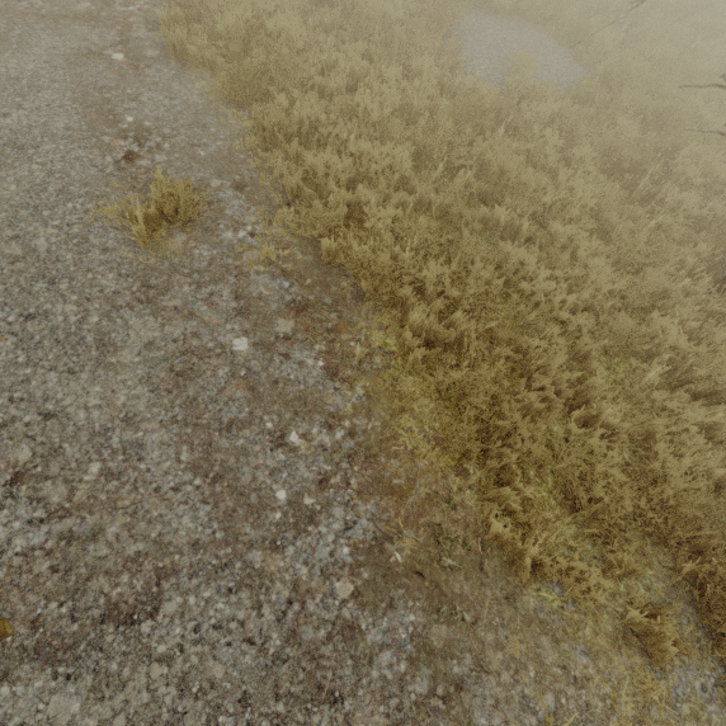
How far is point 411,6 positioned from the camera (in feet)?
23.7

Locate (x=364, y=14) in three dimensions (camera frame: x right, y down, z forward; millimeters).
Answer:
(26, -5474, 6251)

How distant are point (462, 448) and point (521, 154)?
4.65 m

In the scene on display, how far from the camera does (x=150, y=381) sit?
3511mm

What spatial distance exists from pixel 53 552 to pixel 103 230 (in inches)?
119

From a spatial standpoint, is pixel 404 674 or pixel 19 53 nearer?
pixel 404 674

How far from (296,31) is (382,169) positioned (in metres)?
2.76

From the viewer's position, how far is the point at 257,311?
403 cm

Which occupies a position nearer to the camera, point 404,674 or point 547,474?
point 404,674

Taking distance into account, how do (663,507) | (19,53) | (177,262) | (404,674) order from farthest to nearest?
(19,53) > (177,262) > (663,507) > (404,674)

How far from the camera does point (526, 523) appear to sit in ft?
11.4

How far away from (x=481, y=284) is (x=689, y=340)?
2732 millimetres

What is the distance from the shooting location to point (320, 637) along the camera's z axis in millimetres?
2853

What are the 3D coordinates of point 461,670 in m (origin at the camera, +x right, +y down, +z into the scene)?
(0.67, 2.10, 2.82)

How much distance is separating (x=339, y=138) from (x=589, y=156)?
3567 millimetres

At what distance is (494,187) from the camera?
17.2ft

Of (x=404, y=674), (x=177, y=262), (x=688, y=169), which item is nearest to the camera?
(x=404, y=674)

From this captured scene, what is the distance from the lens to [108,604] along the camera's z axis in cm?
276

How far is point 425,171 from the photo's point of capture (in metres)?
5.45

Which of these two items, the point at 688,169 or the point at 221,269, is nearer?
the point at 221,269

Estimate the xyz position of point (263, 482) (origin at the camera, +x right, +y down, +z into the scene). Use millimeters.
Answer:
(-800, 958, 3283)

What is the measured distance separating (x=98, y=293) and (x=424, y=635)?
13.1ft

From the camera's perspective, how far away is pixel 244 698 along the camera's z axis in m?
2.62
